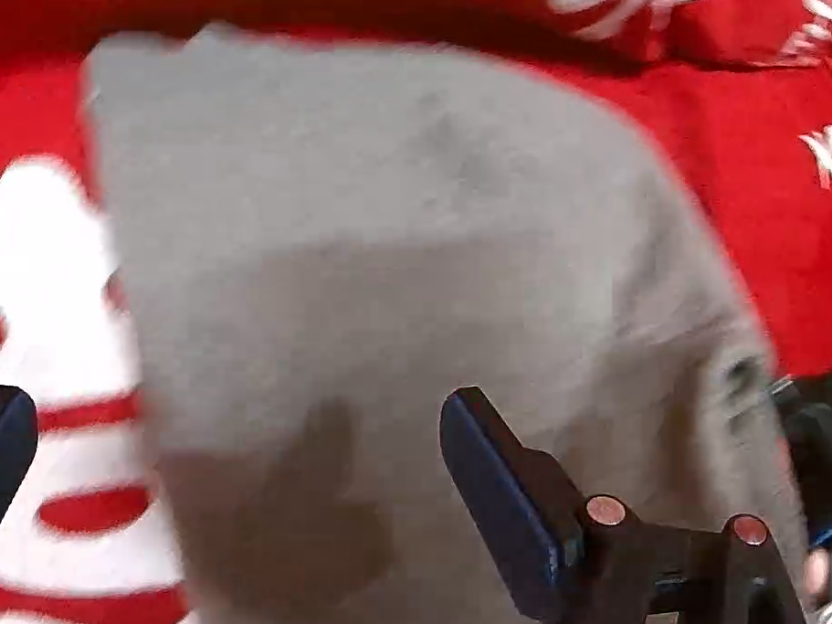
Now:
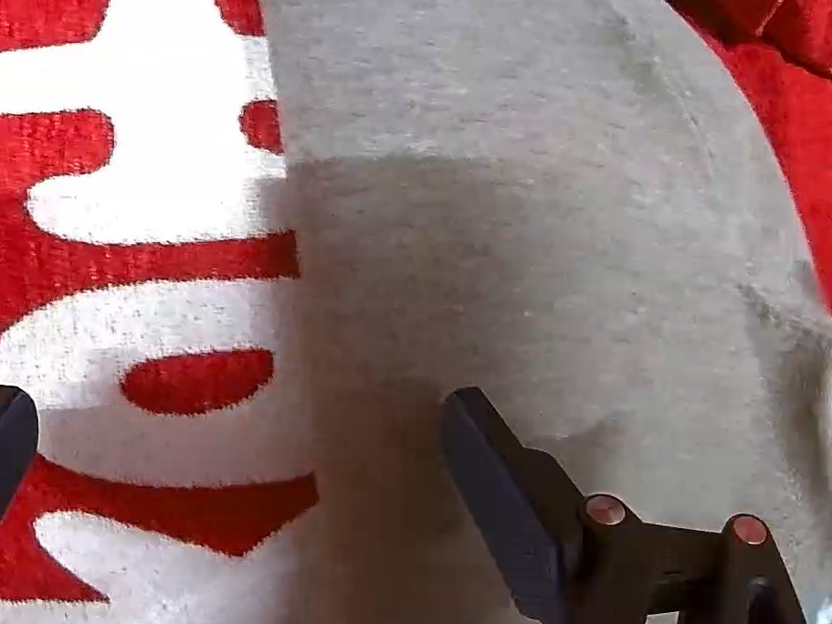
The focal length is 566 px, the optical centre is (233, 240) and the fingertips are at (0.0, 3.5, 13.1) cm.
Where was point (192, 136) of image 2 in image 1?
[67, 312]
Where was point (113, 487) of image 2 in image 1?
[44, 592]
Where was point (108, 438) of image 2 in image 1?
[31, 557]
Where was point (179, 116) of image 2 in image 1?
[55, 296]
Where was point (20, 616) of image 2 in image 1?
out of view
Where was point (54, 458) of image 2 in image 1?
out of view
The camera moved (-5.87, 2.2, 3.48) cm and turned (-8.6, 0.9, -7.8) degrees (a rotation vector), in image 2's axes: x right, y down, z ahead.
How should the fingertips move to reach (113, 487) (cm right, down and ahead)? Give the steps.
In image 1: (44, 592)
Lens distortion: too large to triangulate
Depth ~ 17.1 cm
Right of the camera ~ -4.0 cm
Down from the camera ~ 8.1 cm
Offset = (right, down, depth) - fingertips = (-4.0, 8.1, 17.1) - (0.0, 3.5, 13.1) = (-4.0, 4.6, 4.0) cm
Would closing now pinch that exact spot? no
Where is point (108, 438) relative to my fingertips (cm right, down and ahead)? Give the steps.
In image 1: (31, 557)
Lens distortion: too large to triangulate
Depth ~ 17.3 cm
Right of the camera ~ -4.1 cm
Down from the camera ~ 6.4 cm
Offset = (right, down, depth) - fingertips = (-4.1, 6.4, 17.3) - (0.0, 3.5, 13.1) = (-4.1, 2.9, 4.2) cm
Would closing now pinch that exact spot? no
